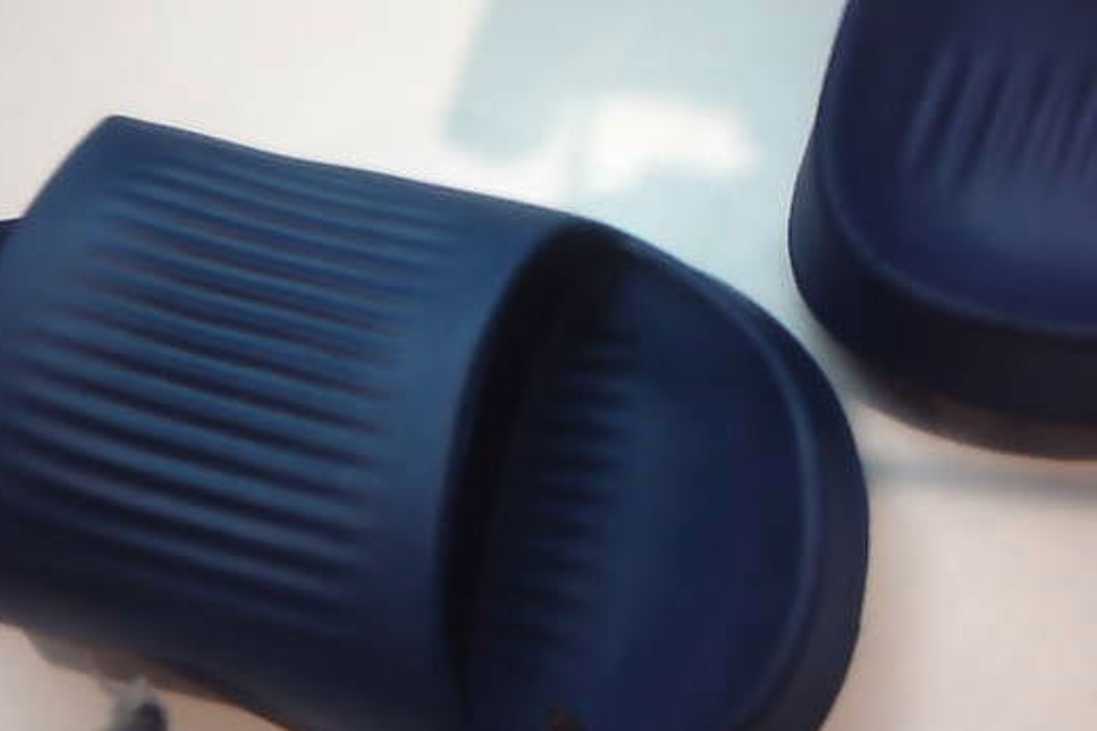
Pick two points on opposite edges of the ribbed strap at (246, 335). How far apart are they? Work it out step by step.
Physical size ≈ 9.0 cm
Edge pixels: (162, 655), (293, 160)
Apparent size = sqrt((293 - 162)^2 + (655 - 160)^2) = 512 px
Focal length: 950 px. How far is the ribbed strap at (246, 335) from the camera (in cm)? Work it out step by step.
Distance = focal length * physical size / apparent size = 950 * 9.0 / 512 = 16.7 cm
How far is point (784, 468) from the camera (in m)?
0.143
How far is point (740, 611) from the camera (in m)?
0.139
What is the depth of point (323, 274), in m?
0.162
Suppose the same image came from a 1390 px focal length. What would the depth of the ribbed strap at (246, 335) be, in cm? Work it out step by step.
Distance = focal length * physical size / apparent size = 1390 * 9.0 / 512 = 24.4 cm
